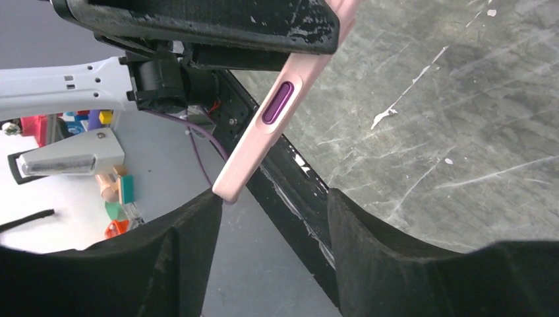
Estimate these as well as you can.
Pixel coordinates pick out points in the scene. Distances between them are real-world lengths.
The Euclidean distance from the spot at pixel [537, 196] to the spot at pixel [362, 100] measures 0.193 m.
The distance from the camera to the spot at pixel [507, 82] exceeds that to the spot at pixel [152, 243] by 0.183 m.
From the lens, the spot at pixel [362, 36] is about 0.335 m away.
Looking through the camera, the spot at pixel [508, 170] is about 0.269 m away.
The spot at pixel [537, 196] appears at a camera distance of 0.258 m.
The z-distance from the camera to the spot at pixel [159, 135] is 0.643 m.
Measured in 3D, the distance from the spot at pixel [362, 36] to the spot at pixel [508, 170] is 0.207 m.
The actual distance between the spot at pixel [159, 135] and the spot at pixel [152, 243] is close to 0.623 m.
